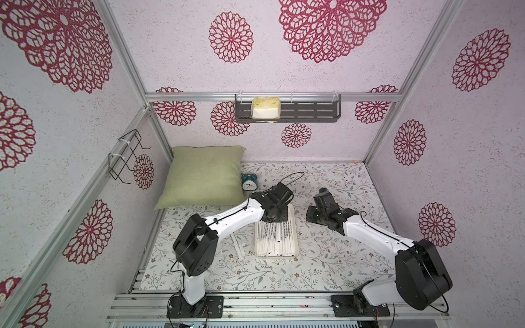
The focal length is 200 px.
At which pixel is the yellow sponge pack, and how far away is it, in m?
(264, 109), 0.923 m
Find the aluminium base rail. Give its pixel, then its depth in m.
(279, 309), 0.758 m
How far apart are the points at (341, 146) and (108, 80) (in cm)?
115.1
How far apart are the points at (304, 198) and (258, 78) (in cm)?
62.3
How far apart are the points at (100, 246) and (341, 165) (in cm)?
122.0
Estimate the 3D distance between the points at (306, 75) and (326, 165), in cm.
53.4
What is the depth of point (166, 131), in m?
1.104
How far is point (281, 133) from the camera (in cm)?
114.4
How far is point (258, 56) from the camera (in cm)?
83.5
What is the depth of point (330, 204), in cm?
69.4
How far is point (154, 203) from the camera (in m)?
0.964
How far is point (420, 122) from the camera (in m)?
0.879
